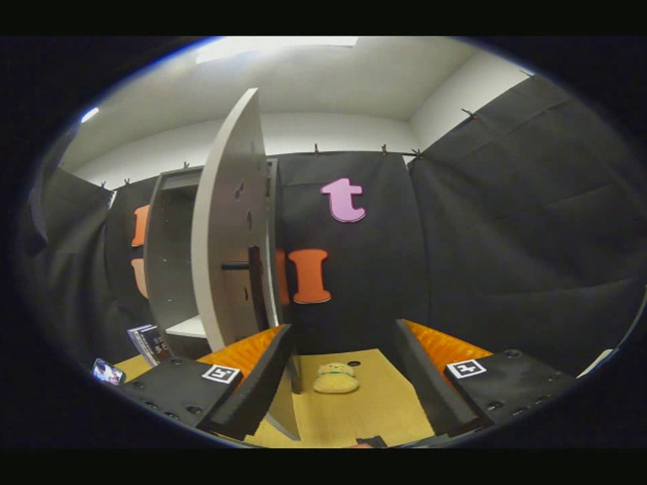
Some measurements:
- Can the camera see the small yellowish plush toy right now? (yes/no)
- yes
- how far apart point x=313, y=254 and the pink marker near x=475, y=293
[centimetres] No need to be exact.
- This image doesn't seem to have a pink marker in it.
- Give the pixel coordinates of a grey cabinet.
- x=172, y=256
